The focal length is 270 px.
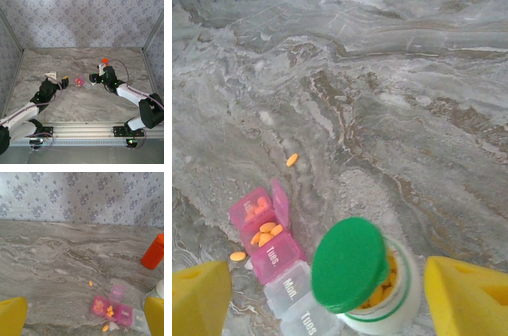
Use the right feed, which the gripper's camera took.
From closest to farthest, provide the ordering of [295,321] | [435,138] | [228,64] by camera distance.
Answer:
[295,321], [435,138], [228,64]

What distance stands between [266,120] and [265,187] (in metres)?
0.096

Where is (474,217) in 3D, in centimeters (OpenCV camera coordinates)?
(10.7, 3.9, 22.3)

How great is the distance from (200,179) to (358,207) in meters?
0.197

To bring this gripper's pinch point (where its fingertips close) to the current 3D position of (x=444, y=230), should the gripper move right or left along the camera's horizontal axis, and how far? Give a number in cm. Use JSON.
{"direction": "right", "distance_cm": 8.8}

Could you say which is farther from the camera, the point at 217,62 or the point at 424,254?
the point at 217,62

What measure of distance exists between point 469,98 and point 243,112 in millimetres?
270

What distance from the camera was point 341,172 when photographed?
274mm

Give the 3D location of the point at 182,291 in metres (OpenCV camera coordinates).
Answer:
(-0.040, 0.032, 0.067)

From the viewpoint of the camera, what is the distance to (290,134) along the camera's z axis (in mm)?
317

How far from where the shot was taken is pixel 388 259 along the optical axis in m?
0.116

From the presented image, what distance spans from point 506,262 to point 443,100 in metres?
0.162

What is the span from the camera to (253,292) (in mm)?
234

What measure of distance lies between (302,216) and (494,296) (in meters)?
0.202

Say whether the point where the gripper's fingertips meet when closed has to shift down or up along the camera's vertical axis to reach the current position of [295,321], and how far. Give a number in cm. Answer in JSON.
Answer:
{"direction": "down", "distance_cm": 7.5}

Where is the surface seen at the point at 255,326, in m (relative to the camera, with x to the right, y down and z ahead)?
(-0.070, 0.131, 0.220)

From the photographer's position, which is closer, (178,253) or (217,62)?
(178,253)

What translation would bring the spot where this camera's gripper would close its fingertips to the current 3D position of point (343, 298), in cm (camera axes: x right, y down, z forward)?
(0.6, 1.5, 1.1)

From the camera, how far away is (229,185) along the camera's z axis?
30.1 centimetres

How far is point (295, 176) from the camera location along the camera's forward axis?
0.285 meters

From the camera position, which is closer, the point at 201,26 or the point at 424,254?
the point at 424,254

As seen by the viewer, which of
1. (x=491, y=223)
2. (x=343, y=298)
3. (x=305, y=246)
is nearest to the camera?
(x=343, y=298)

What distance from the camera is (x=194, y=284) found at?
71 mm

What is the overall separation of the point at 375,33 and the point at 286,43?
0.136m

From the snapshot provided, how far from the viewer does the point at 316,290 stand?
0.379 ft

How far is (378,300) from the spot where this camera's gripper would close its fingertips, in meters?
0.033

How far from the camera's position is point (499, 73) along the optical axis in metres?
0.287
